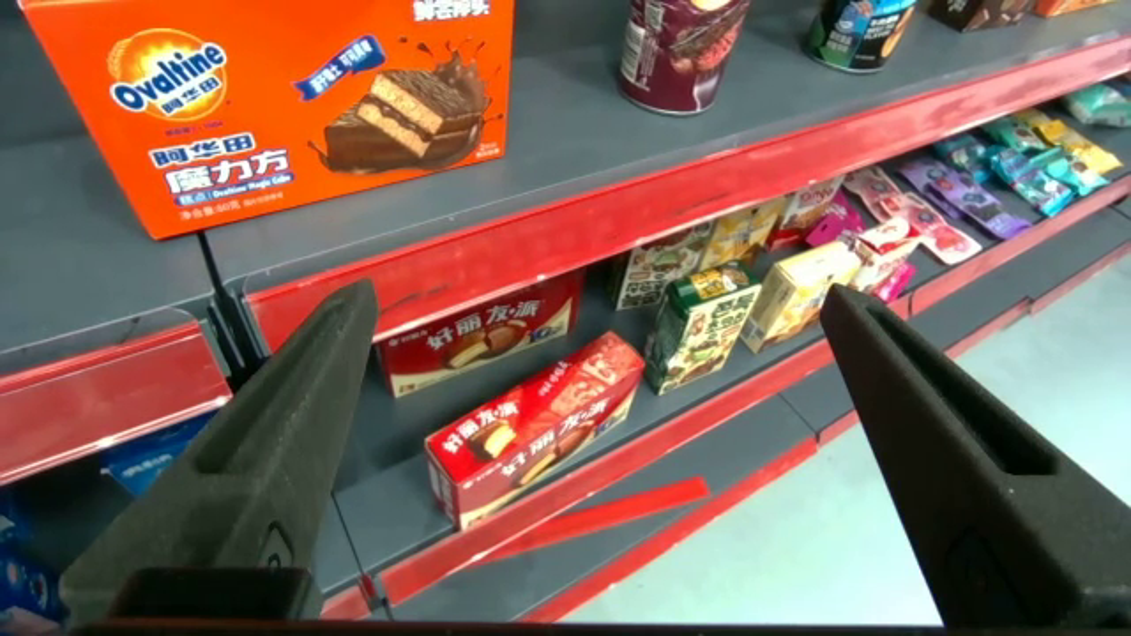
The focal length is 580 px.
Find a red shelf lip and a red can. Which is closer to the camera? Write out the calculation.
Red shelf lip: at (83, 403), depth ≈ 22.2 cm
Red can: at (681, 36), depth ≈ 32.5 cm
Compare the depths: 22.2 < 32.5
Answer: red shelf lip
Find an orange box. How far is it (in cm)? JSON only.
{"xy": [265, 106], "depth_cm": 23.4}
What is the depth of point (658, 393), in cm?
71.7
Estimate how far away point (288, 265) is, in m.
0.251
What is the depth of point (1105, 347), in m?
1.710
